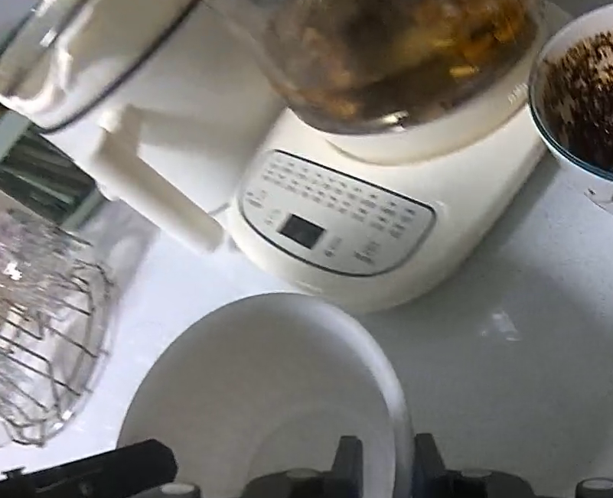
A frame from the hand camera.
Prompt: Can you tell how far the spot at pixel column 486, row 184 is from the camera, in millimeters? Return JSON.
Response: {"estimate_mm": 258}

Prompt: Which is closer: the spot at pixel column 409, row 114, the spot at pixel column 119, row 355? Return JSON.
Response: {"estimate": "spot at pixel column 409, row 114"}

Prompt: Looking at this photo, what's the depth of the spot at pixel column 398, row 223, in millimeters? Return JSON.
Response: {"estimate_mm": 272}

